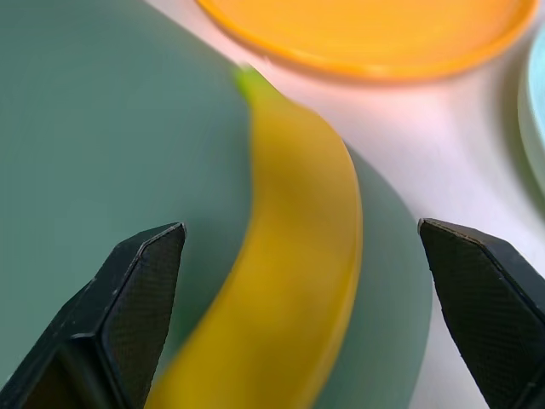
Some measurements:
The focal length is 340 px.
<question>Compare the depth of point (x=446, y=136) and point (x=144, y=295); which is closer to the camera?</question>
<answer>point (x=144, y=295)</answer>
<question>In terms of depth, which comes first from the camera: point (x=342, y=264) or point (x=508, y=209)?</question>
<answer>point (x=342, y=264)</answer>
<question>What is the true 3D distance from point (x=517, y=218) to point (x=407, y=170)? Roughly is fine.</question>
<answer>5 cm</answer>
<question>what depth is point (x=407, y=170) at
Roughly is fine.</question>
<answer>15 cm</answer>
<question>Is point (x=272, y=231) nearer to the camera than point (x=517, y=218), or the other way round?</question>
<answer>point (x=272, y=231)</answer>
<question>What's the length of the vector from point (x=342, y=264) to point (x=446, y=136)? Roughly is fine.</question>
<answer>10 cm</answer>
